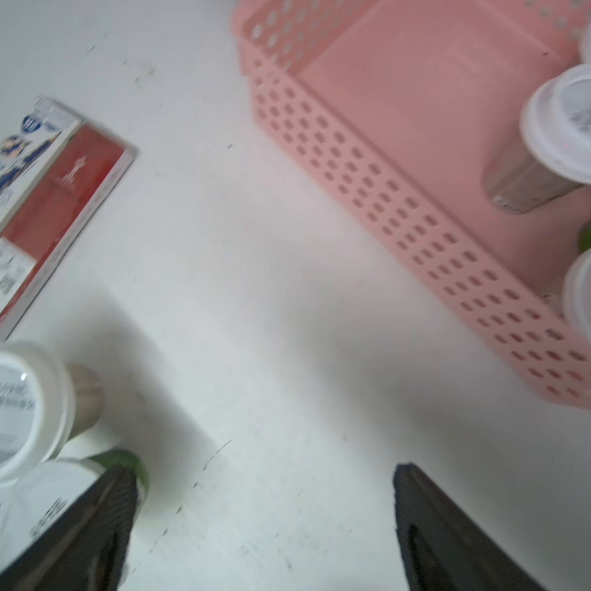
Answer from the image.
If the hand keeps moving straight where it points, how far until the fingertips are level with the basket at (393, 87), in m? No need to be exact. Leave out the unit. 0.28
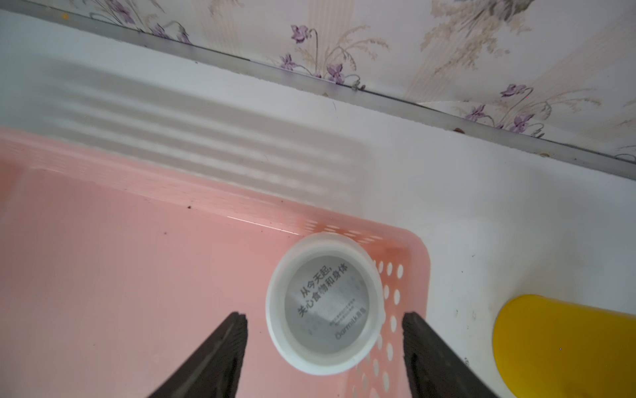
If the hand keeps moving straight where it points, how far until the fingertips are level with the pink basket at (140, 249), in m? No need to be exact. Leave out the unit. 0.09
